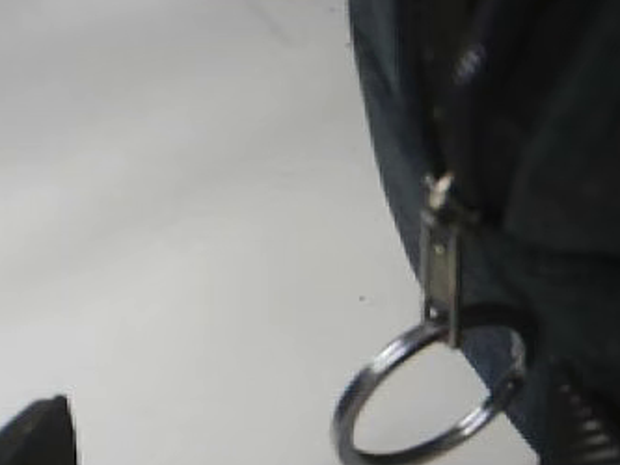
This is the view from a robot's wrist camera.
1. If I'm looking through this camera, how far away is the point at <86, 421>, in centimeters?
The depth is 20.5 cm.
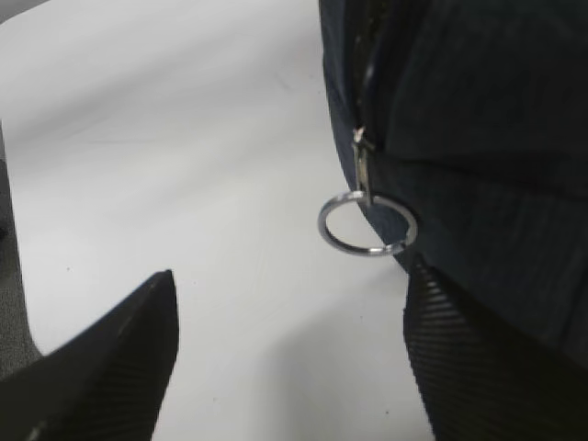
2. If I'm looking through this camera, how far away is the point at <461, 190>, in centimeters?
The depth is 10.7 cm.
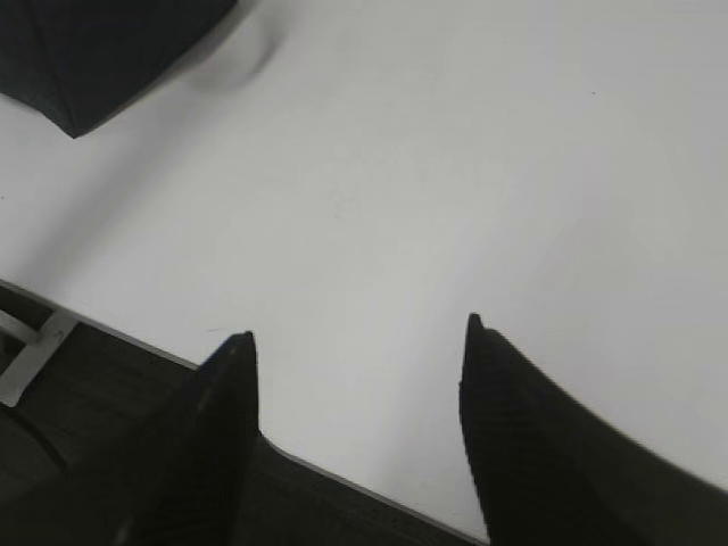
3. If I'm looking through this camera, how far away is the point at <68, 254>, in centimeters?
The depth is 41.0 cm.
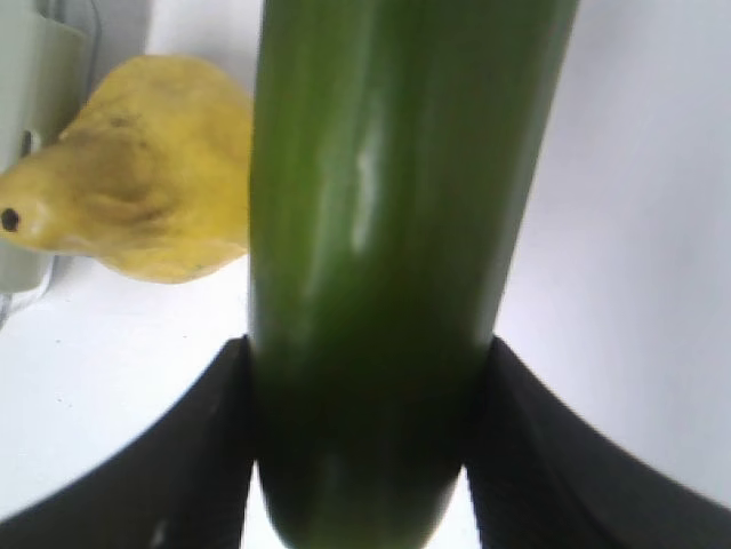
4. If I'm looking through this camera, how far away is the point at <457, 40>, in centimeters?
The depth is 7.3 cm.
